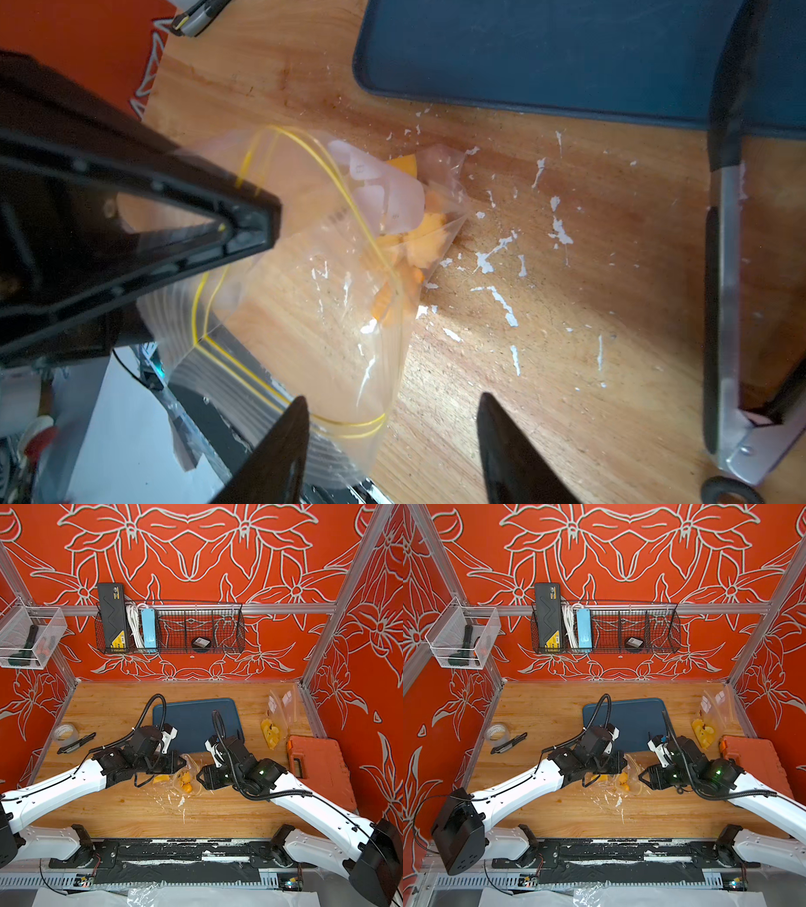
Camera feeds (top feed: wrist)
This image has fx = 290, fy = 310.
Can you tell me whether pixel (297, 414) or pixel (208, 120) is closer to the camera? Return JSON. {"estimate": "pixel (297, 414)"}
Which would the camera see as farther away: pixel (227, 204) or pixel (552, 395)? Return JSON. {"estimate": "pixel (552, 395)"}
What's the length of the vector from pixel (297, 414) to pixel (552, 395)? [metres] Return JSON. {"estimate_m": 0.179}
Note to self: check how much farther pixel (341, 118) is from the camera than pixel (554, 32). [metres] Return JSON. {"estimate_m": 0.084}
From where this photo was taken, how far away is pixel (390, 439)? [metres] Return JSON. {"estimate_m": 0.247}
